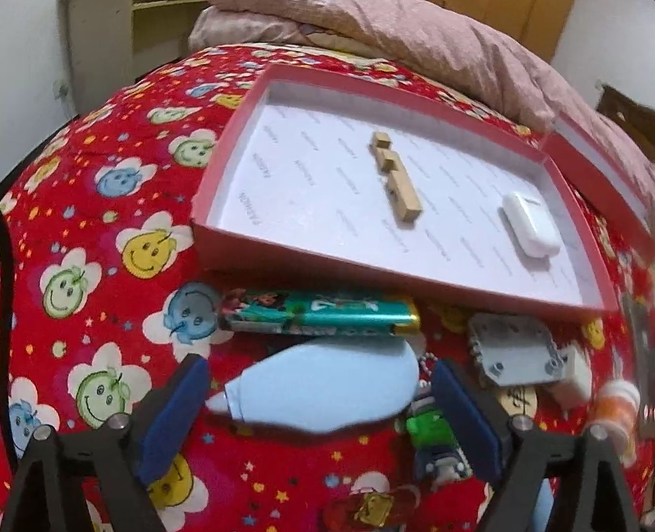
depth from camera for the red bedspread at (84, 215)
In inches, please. Around 5.1 in
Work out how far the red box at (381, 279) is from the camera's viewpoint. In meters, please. Around 0.119 m
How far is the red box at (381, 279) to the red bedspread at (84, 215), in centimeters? Around 16.3 cm
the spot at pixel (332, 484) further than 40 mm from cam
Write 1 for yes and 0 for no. 1
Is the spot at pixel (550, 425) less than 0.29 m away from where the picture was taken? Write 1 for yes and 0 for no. 1
